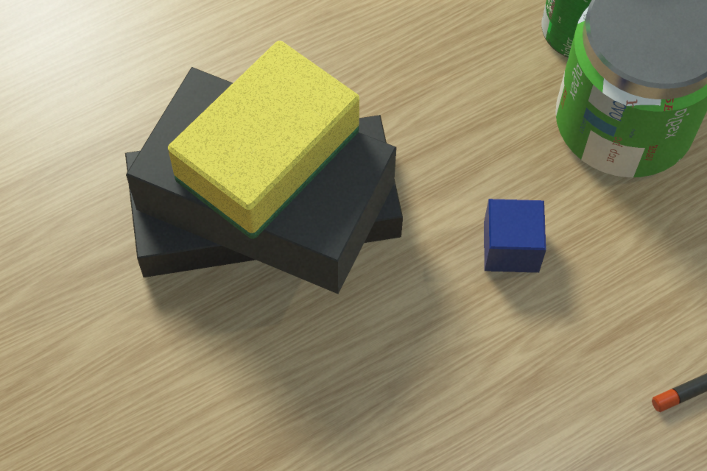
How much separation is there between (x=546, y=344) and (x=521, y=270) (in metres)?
0.048

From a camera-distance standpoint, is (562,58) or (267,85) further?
(562,58)

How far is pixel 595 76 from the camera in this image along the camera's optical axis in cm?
75.1

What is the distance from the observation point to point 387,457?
737 millimetres

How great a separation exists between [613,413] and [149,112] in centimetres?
34.2

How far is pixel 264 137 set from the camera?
70.4 cm

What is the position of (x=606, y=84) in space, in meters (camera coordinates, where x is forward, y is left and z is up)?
(0.748, -0.143, 0.086)

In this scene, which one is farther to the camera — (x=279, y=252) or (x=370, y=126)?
(x=370, y=126)

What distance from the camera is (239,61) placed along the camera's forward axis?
2.808ft

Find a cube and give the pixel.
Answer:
[514,235]

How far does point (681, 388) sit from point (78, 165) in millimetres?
387

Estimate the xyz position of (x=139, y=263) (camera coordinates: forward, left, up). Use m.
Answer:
(0.768, 0.124, -0.016)

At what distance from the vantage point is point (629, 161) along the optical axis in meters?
0.795

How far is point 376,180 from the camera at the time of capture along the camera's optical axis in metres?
0.735

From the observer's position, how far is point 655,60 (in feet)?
2.412

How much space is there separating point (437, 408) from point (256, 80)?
0.692ft

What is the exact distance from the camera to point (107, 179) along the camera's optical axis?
81.6 cm

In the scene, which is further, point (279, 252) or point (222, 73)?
point (222, 73)
